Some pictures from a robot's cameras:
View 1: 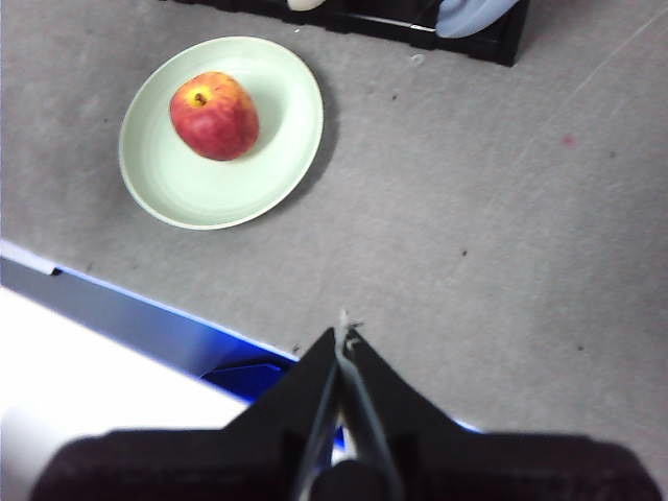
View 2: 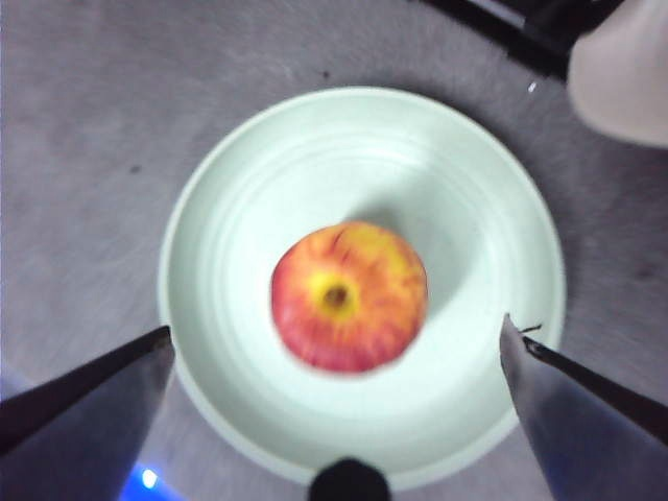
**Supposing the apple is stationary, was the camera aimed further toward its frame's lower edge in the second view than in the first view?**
No.

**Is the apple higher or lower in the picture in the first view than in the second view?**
Higher.

